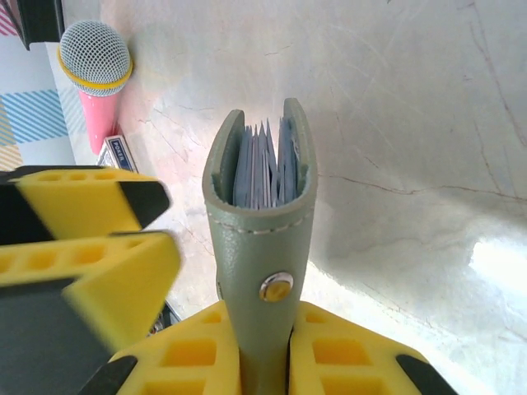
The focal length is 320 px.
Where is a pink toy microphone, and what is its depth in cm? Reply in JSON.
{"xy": [95, 58], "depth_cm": 23.4}
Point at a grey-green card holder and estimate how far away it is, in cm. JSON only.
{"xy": [260, 271], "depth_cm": 5.6}
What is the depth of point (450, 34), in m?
0.09
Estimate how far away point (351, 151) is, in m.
0.13
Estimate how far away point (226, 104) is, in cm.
18.6
